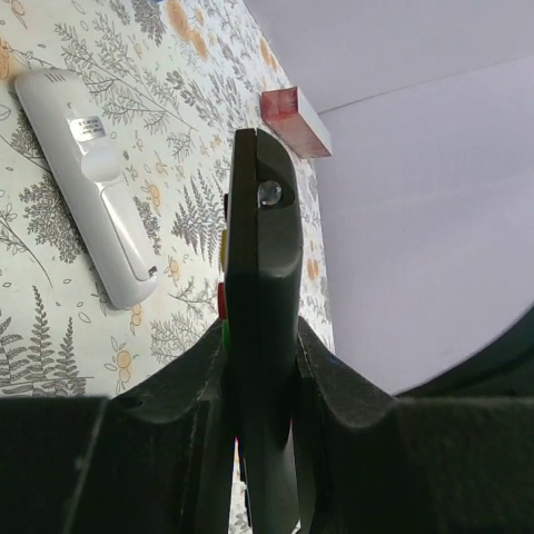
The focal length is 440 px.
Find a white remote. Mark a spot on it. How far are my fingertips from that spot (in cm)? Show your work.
Where the fingertips would meet: pixel (264, 323), depth ≈ 14.9 cm
White remote: pixel (78, 147), depth ≈ 23.9 cm
Ahead = object depth - fingertip depth = 23.9 - 14.9 = 9.0 cm
Right of the fingertips ≈ -10.3 cm
Down from the fingertips ≈ -8.6 cm
Distance = √(ahead² + right² + down²) = √(9.0² + (-10.3)² + (-8.6)²) = 16.2 cm
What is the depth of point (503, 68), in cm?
84.0
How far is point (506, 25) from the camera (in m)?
0.75
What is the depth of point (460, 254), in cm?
80.6
